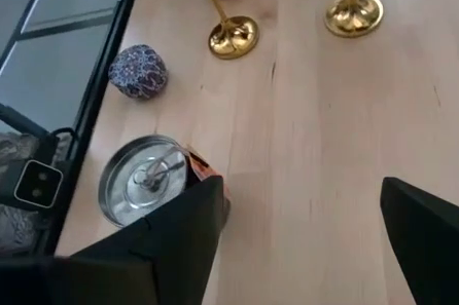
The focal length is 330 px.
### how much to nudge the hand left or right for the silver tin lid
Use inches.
left: 4.3

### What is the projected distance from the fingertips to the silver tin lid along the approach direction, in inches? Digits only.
5.0

